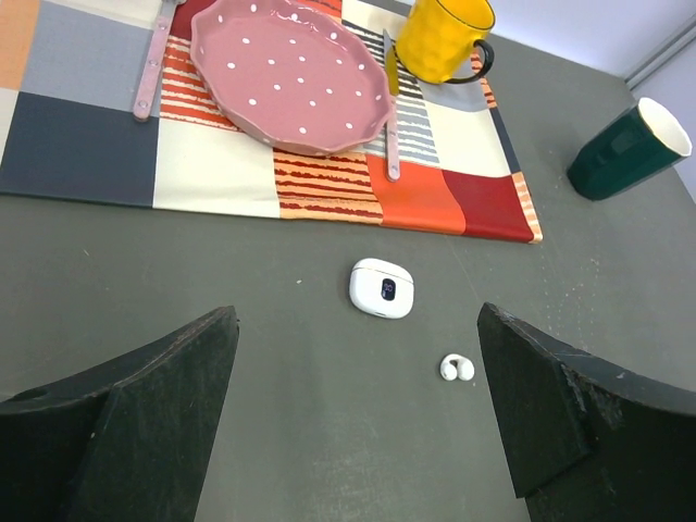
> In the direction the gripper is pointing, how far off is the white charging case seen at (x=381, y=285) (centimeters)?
Estimated 11.8 cm.
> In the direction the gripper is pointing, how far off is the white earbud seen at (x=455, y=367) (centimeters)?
Estimated 7.9 cm.
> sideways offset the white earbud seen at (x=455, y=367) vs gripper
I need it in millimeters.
82 mm right to line up with the white earbud seen at (x=455, y=367).
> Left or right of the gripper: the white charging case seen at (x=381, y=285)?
Right, I think.
